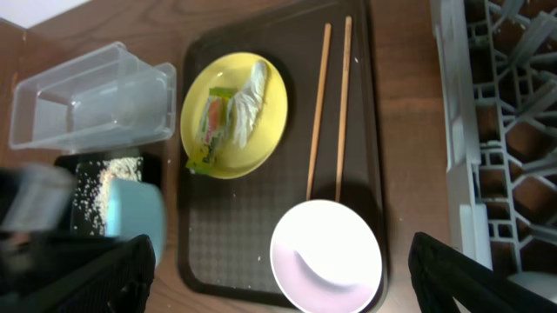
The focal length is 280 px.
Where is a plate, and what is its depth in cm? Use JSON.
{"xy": [227, 72], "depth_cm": 43.2}
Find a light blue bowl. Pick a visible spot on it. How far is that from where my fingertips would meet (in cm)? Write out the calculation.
Where the fingertips would meet: pixel (275, 258), depth ≈ 9.5 cm
Light blue bowl: pixel (136, 216), depth ≈ 28.9 cm
Forward = object depth - fingertip depth = 28.9 - 9.5 = 19.4 cm
Right of the fingertips ≈ -14.4 cm
Down from the fingertips ≈ 2.8 cm
Total distance = √(forward² + right² + down²) = √(19.4² + (-14.4)² + 2.8²) = 24.3 cm
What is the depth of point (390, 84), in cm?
33.2
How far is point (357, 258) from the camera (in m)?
0.314
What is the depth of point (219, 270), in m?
0.401
